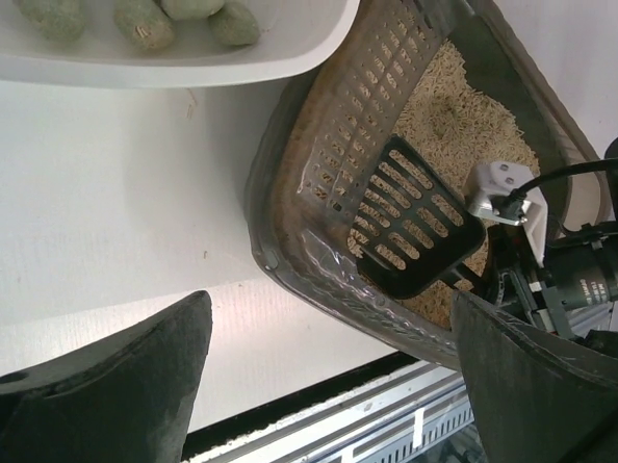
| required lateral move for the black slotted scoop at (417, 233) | right |
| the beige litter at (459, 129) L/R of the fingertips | right |
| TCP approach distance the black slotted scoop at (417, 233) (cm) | 13.5 |
